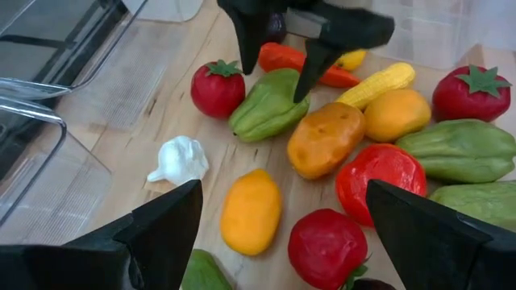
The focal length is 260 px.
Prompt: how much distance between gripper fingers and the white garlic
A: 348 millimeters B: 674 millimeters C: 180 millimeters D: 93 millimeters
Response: C

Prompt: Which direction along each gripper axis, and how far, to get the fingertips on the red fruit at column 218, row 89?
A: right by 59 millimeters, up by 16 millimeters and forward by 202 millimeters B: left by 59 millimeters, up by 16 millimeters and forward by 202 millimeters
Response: B

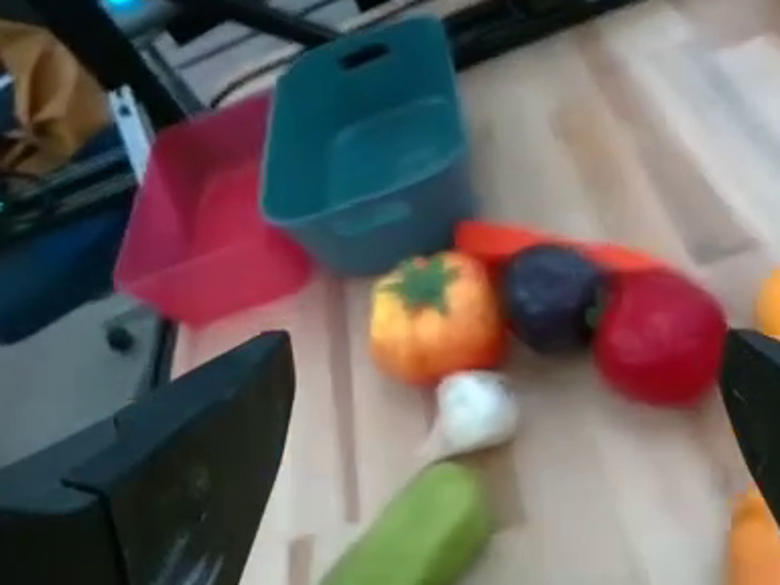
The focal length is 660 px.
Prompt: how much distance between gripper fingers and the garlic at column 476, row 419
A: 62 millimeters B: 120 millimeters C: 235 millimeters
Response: C

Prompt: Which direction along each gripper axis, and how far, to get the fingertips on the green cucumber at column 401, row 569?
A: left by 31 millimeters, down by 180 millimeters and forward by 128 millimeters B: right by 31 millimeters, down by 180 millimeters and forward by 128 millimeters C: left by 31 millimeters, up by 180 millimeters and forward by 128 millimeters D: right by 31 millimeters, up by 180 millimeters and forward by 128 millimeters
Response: A

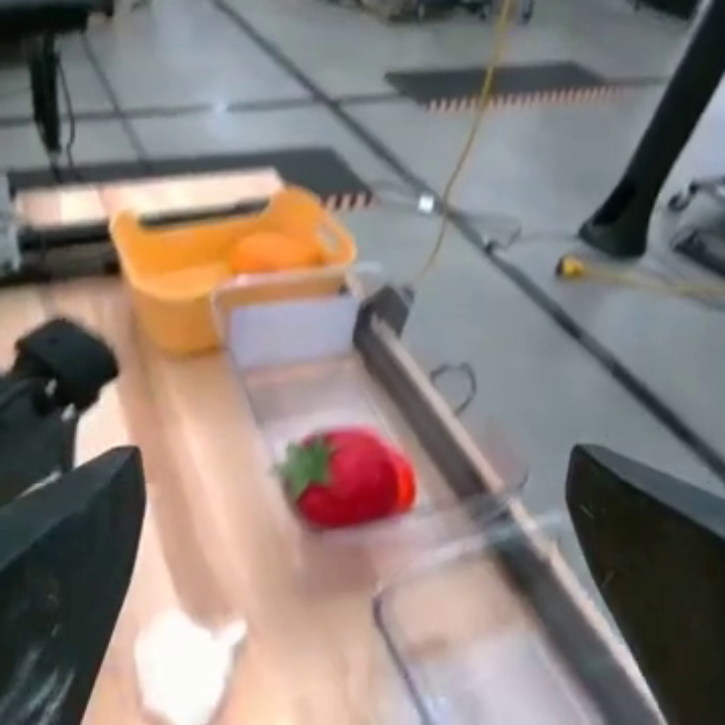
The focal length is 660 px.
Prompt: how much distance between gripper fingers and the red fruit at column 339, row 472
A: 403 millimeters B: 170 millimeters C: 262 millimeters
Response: C

